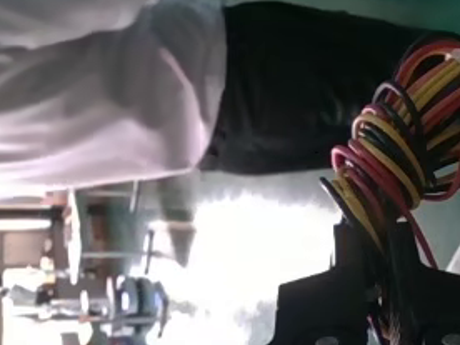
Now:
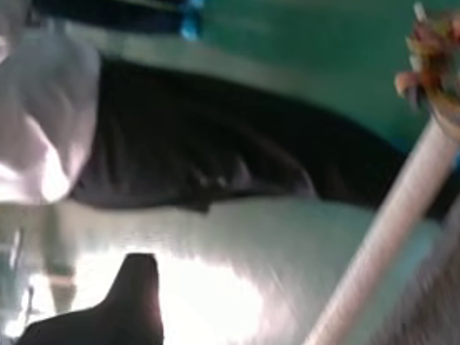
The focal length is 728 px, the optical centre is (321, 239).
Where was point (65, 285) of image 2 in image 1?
[183, 228]
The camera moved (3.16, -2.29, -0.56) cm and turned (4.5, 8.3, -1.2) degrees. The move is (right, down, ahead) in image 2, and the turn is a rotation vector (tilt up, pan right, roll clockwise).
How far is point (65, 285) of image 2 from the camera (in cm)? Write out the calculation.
Same point in image 1: (183, 228)
Lens distortion: small
Without the rotation = (183, 228) rotated by (-4.5, -8.3, 1.2) degrees = (69, 282)
Parallax in x = 69 − 65 = 4 px, too small to triangulate
Depth ≈ 389.9 cm
